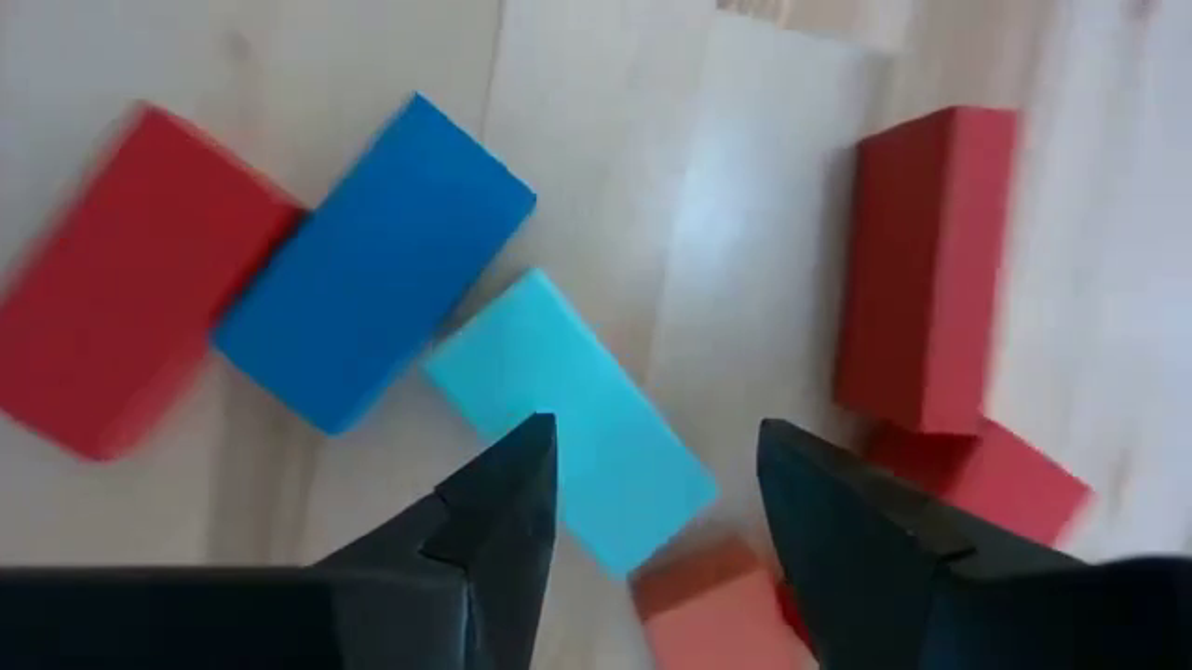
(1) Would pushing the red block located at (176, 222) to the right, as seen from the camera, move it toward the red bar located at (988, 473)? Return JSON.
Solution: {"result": "yes"}
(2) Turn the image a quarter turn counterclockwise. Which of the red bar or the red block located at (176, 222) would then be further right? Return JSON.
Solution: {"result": "the red bar"}
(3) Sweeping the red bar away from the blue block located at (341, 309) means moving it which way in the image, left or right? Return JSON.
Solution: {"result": "right"}
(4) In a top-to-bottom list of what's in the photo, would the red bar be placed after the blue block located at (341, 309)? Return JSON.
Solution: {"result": "yes"}
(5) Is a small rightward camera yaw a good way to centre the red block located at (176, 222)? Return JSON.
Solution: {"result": "no"}
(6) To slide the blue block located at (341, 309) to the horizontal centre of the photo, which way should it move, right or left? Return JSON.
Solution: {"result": "right"}
